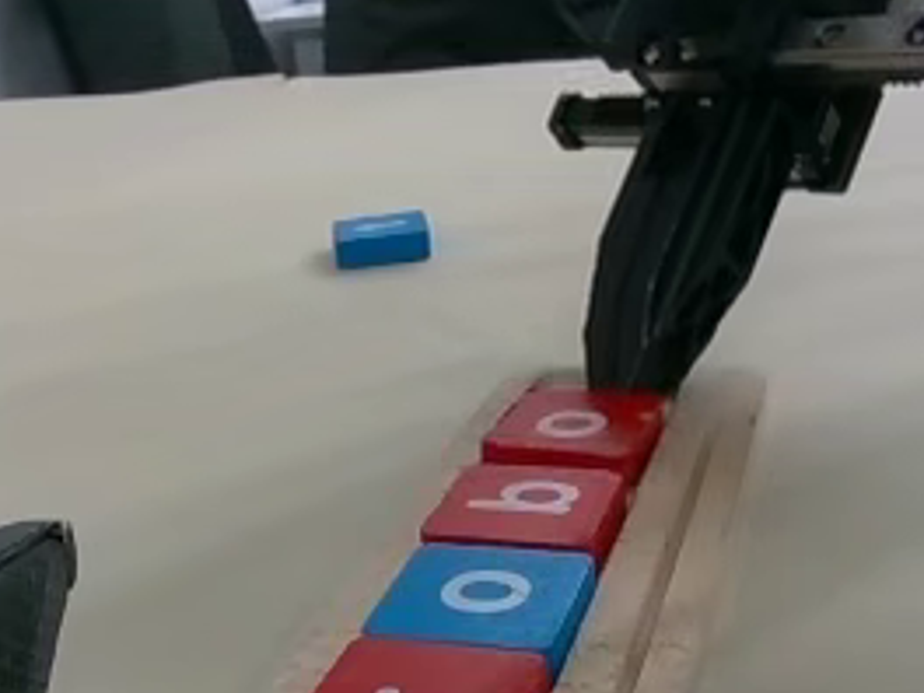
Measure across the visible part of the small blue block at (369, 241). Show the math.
Actual size ~ 3.0 cm
Opposite edges: (334, 245), (428, 236)
Size in pixels = sqrt((428 - 334)**2 + (245 - 236)**2) = 94 px
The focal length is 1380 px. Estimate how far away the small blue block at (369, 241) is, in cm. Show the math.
Distance from the camera = focal length * actual size / size in pixels = 1380 * 3.0 / 94 = 44.0 cm
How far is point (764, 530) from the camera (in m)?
0.267
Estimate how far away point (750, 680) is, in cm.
22.1
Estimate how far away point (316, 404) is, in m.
0.347
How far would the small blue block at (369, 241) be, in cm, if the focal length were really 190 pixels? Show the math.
Distance from the camera = focal length * actual size / size in pixels = 190 * 3.0 / 94 = 6.1 cm
